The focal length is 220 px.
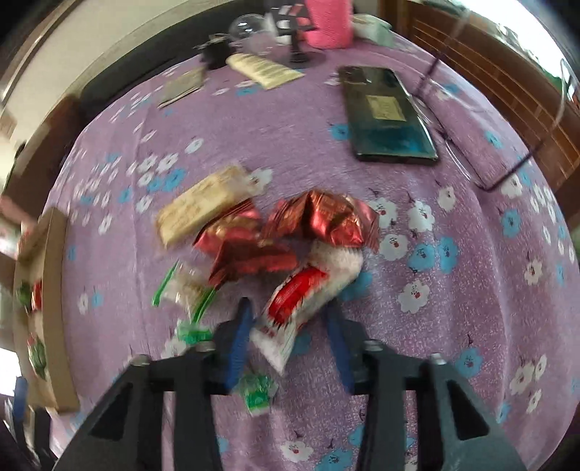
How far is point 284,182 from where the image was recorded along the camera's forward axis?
16.4cm

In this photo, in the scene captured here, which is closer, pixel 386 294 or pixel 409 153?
pixel 386 294

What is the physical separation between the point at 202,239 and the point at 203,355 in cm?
8.1

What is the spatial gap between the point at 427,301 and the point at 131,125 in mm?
467

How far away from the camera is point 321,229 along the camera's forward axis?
0.110m

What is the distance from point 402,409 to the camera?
0.145 feet

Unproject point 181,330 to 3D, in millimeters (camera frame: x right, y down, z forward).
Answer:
(-63, 49, 111)

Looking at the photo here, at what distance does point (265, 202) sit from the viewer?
6.30 inches

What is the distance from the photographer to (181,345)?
132 mm

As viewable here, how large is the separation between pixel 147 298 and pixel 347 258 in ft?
0.502

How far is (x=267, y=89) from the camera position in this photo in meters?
0.219

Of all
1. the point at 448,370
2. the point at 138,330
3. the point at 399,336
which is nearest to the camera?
the point at 448,370

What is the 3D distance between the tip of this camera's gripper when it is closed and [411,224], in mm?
96

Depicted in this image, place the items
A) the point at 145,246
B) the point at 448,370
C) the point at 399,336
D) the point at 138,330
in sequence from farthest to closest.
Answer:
1. the point at 145,246
2. the point at 138,330
3. the point at 399,336
4. the point at 448,370

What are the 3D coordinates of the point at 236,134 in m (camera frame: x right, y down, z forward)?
(-0.052, -0.109, 0.195)

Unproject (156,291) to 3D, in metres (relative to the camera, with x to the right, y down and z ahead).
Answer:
(-0.104, 0.037, 0.149)

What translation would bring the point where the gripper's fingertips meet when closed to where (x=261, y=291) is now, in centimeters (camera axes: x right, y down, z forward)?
(-1.8, -0.7, 0.8)

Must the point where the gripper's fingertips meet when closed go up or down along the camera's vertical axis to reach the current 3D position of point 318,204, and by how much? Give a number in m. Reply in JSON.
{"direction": "up", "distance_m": 0.057}

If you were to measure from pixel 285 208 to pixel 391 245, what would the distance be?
0.237 feet

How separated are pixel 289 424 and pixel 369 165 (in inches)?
7.45

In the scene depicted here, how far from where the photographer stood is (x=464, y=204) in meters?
0.129

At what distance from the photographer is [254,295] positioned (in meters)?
0.137

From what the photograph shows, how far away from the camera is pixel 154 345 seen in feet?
0.439

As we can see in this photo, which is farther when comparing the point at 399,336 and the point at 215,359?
the point at 399,336

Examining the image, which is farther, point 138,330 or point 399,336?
point 138,330

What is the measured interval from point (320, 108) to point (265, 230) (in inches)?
6.03

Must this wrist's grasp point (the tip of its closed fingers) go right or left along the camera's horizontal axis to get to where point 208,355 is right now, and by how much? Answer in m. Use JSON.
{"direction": "left", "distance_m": 0.031}
